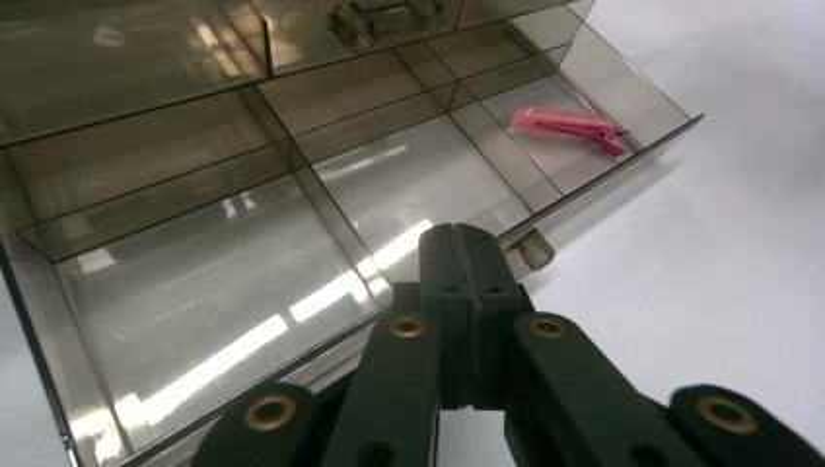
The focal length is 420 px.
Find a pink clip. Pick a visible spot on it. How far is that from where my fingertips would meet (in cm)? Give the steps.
Where the fingertips would meet: at (448, 261), depth ≈ 11.4 cm
Pink clip: at (569, 125), depth ≈ 18.4 cm
Ahead = object depth - fingertip depth = 18.4 - 11.4 = 7.0 cm
Right of the fingertips ≈ 5.9 cm
Down from the fingertips ≈ -5.5 cm
Total distance = √(ahead² + right² + down²) = √(7.0² + 5.9² + (-5.5)²) = 10.7 cm
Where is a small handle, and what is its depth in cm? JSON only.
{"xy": [534, 251], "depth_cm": 13.6}
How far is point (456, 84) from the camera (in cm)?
17.7
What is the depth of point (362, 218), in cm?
14.9
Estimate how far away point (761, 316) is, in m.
0.163
